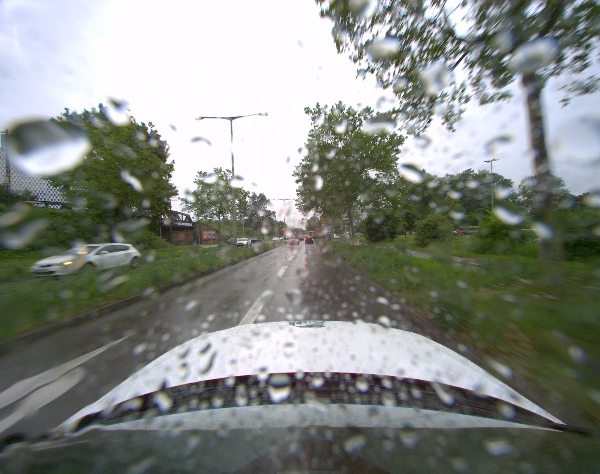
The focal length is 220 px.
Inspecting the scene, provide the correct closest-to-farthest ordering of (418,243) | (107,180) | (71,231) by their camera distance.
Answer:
(107,180) < (418,243) < (71,231)

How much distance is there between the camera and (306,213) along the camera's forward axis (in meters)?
47.2

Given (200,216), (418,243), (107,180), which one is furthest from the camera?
(200,216)

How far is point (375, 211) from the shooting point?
16.0 meters

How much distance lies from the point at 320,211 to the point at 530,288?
41.3m

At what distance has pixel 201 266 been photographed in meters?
9.43

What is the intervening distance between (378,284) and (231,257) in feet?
29.8

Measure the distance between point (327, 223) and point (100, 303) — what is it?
4110cm

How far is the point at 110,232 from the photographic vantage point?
87.3 ft

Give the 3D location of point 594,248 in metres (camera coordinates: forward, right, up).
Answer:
(8.90, 11.51, -0.49)

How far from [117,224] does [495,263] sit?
3468cm

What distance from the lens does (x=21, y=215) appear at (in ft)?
81.3

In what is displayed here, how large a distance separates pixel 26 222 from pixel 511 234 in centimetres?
4263

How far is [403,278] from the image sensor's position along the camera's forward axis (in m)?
5.63

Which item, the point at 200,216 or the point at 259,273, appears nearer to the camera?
the point at 259,273

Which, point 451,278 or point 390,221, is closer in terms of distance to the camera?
point 451,278

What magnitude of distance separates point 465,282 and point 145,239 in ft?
138

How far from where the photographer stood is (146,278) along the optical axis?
21.0 feet

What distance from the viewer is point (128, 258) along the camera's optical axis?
1218 cm

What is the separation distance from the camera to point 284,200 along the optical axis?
175 ft

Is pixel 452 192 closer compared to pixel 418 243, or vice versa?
pixel 418 243

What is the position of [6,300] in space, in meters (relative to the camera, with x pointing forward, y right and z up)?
(3.86, -5.11, -1.09)

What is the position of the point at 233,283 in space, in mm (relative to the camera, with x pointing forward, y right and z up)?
(7518, -2372, -1566)
